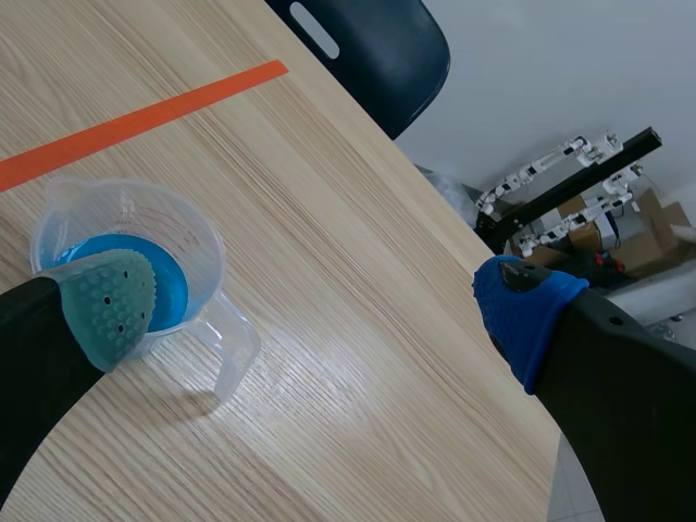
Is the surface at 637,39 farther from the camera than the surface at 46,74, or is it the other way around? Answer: the surface at 637,39
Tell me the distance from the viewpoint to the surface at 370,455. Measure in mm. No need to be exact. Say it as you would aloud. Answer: three hundred fifty-two millimetres
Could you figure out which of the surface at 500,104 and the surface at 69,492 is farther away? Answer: the surface at 500,104
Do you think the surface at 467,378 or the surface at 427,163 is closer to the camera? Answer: the surface at 467,378
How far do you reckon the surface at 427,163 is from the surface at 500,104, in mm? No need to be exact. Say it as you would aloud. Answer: three hundred sixty-seven millimetres
